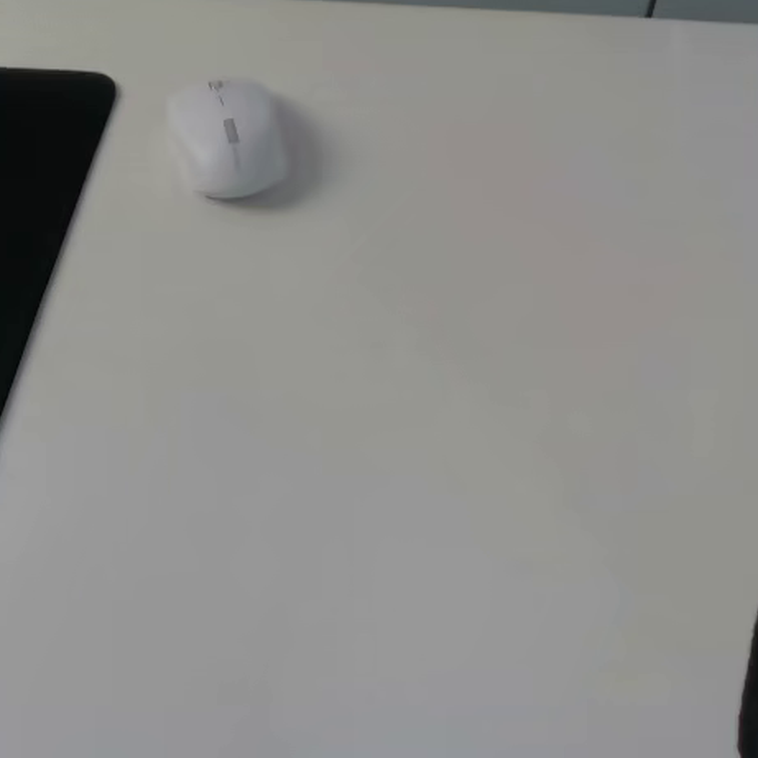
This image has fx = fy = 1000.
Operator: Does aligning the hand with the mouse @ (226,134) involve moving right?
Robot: no
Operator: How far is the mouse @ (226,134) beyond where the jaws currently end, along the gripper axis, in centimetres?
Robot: 43.5 cm
